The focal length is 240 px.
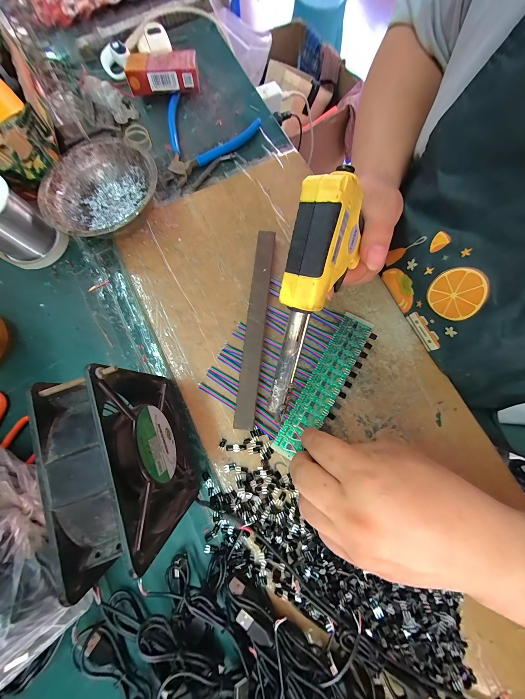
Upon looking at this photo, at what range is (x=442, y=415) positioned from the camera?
9.72 inches

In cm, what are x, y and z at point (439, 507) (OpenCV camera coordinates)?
(10.2, 9.2, 13.8)

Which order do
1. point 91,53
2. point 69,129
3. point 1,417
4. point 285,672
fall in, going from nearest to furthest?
1. point 285,672
2. point 1,417
3. point 69,129
4. point 91,53

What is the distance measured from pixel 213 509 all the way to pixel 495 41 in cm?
41.8

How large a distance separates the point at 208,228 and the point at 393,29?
0.286m

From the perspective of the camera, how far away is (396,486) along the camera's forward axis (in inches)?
5.60

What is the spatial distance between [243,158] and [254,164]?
1.7cm

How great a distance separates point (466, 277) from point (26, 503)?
1.353ft

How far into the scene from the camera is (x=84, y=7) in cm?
34.1

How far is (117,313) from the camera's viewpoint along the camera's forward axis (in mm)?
272

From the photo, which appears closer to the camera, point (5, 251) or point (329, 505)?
point (329, 505)

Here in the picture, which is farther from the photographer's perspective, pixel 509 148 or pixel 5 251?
pixel 5 251

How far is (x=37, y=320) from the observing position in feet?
0.897

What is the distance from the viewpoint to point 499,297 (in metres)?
0.181

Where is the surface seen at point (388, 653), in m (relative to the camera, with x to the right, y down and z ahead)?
(0.103, 0.251, 0.196)

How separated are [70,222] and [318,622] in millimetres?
474

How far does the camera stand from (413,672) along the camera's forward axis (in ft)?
0.642

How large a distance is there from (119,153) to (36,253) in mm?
153

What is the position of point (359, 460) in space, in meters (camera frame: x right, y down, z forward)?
(0.063, 0.073, 0.155)

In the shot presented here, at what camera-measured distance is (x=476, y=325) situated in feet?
0.649

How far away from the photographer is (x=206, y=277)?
27.5 centimetres

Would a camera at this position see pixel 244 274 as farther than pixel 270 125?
No

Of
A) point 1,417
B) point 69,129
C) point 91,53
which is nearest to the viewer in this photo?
point 1,417
